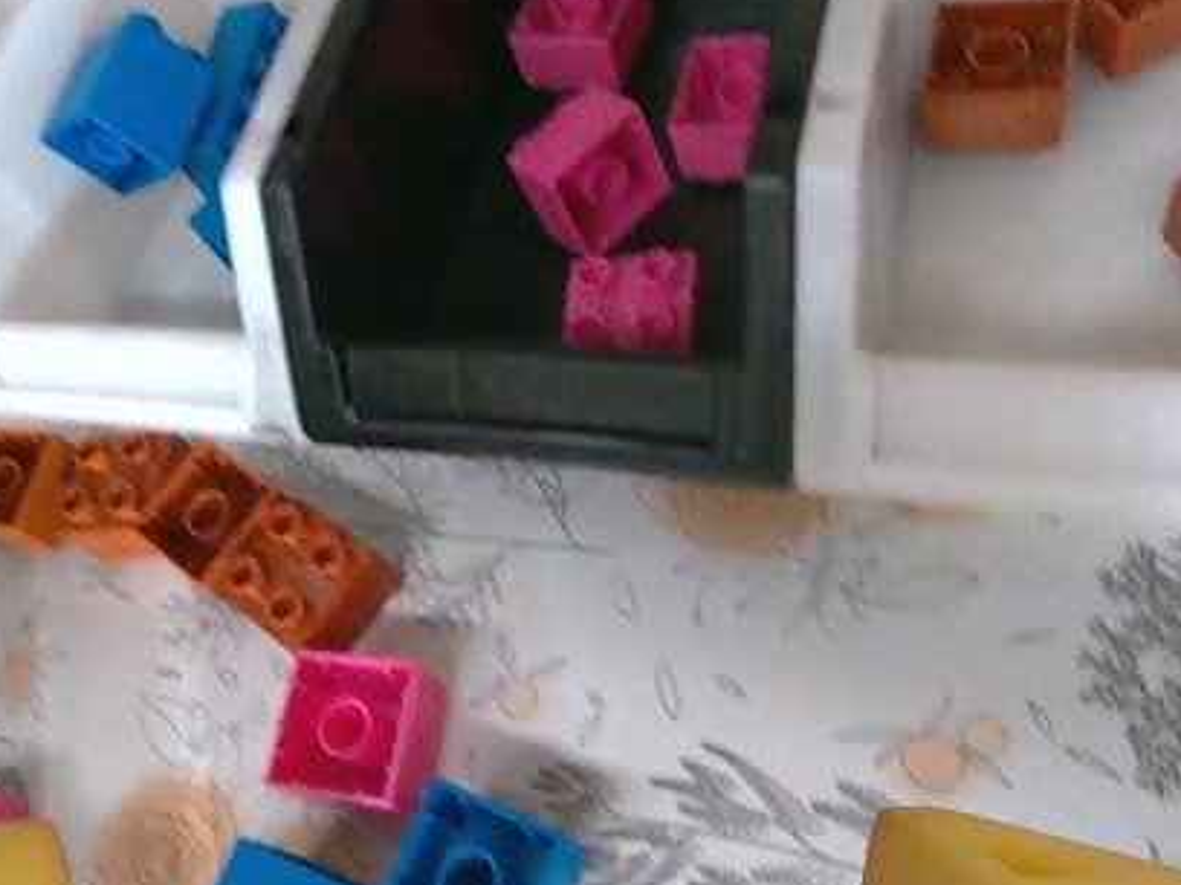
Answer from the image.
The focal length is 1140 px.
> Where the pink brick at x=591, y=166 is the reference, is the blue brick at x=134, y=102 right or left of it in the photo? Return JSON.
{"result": "left"}
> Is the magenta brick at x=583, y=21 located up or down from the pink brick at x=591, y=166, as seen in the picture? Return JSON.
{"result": "up"}
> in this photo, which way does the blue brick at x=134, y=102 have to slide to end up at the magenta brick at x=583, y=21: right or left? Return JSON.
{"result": "right"}
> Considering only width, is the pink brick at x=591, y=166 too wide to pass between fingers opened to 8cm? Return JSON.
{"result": false}
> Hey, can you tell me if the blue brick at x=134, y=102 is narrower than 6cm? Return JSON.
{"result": true}
